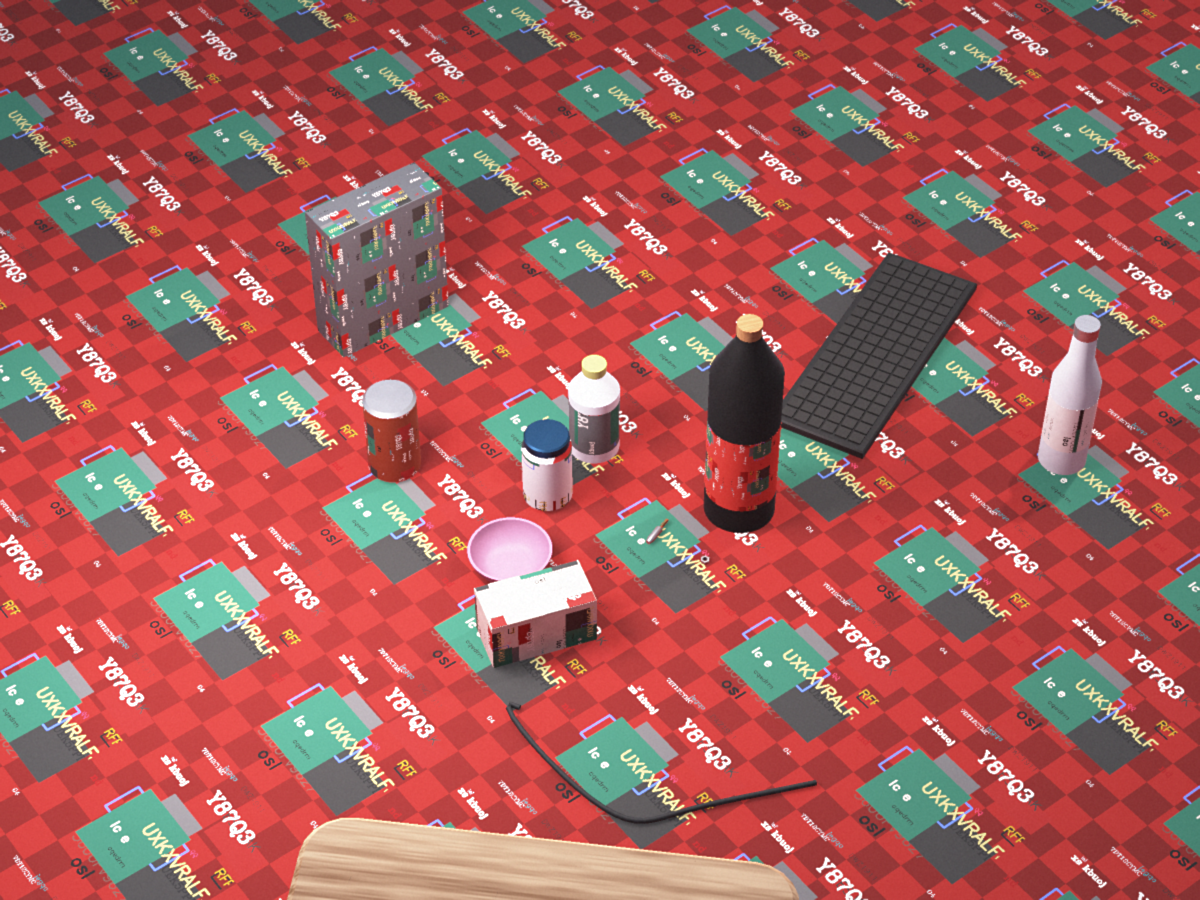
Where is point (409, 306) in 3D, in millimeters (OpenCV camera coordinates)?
(-249, -188, 3327)

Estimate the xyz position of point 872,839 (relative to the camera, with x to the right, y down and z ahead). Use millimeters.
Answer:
(299, 427, 2788)

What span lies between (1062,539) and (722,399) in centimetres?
47.5

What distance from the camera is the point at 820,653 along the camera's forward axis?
2.97 meters

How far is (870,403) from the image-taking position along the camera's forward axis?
3231mm

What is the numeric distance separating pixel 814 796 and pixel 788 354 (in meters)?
0.70

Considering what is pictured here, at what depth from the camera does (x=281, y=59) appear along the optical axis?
12.278ft

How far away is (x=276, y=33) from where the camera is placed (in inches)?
149.04

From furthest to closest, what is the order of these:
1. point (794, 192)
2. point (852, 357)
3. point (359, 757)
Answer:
point (794, 192) → point (852, 357) → point (359, 757)

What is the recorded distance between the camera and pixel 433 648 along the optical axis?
297.4cm

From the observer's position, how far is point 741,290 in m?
3.40

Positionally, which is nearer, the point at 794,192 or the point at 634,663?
the point at 634,663

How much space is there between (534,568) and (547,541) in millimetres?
36

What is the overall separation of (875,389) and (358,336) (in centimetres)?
67.1

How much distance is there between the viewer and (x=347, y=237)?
317.5 centimetres

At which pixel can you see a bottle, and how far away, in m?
(1072, 403), 3.075 m

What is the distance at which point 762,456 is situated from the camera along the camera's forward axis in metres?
3.01
